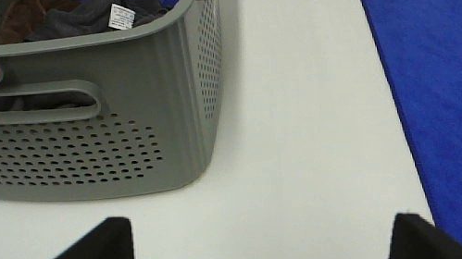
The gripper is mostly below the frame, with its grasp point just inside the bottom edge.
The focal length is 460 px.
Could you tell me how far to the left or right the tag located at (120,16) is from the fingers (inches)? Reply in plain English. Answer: The lateral offset of the tag located at (120,16) from the gripper fingertips is 6 inches to the left.
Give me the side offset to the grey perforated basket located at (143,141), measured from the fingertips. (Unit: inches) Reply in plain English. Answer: The lateral offset of the grey perforated basket from the gripper fingertips is 4 inches to the left.
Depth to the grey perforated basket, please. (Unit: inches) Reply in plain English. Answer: The camera sees the grey perforated basket at a depth of 14 inches.
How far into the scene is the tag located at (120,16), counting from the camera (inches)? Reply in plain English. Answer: Measured from the camera, the tag located at (120,16) is 20 inches away.
